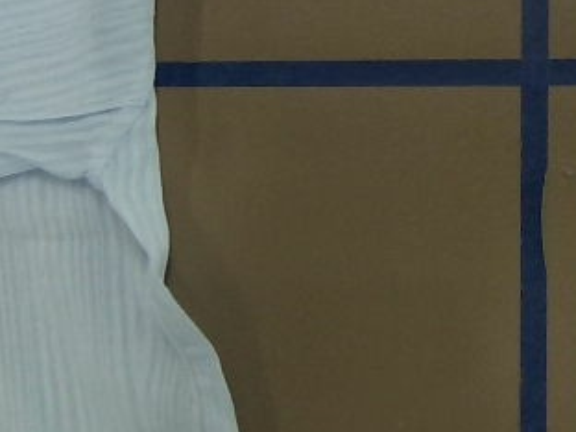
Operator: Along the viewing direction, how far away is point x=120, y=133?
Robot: 32.2 cm
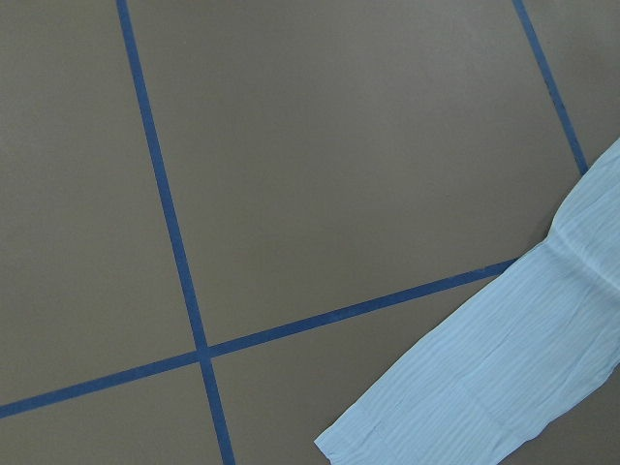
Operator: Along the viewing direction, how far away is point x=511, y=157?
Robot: 44.3 cm
